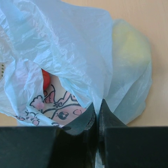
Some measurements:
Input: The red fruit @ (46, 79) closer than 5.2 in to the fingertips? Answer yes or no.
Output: no
